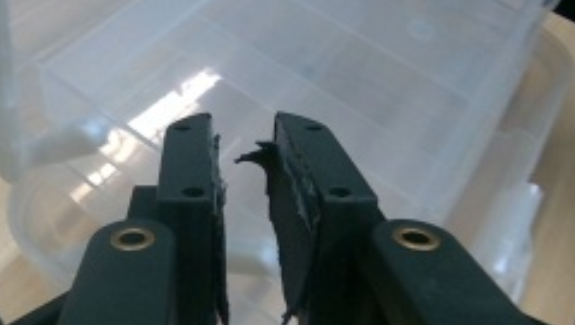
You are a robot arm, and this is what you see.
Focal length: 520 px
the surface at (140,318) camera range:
5.9 centimetres
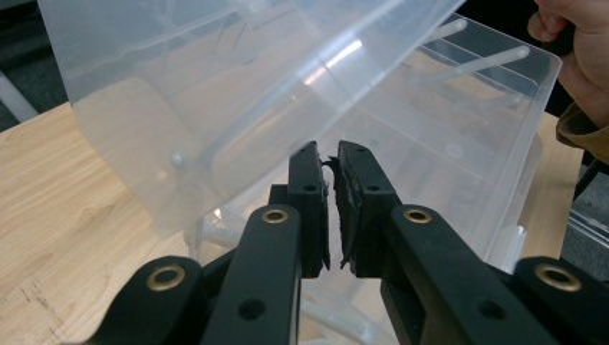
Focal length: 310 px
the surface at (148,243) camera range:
30.9 centimetres
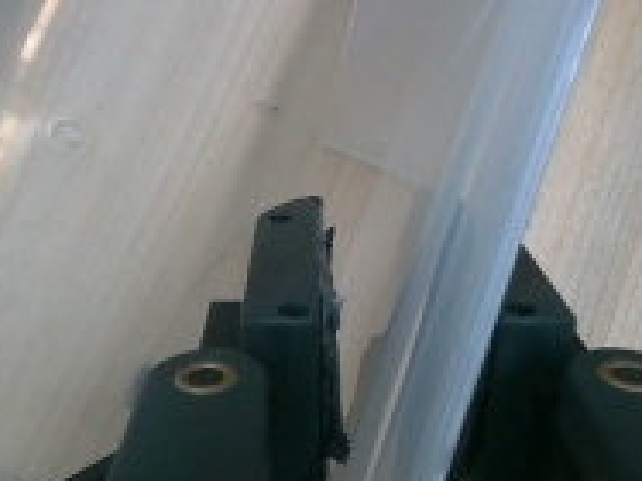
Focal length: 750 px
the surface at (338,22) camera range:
17.5 centimetres
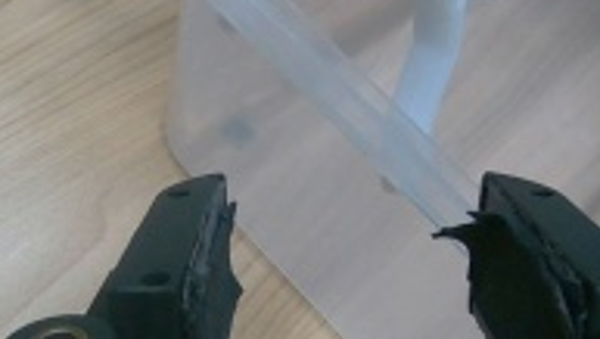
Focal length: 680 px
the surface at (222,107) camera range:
21.1 centimetres
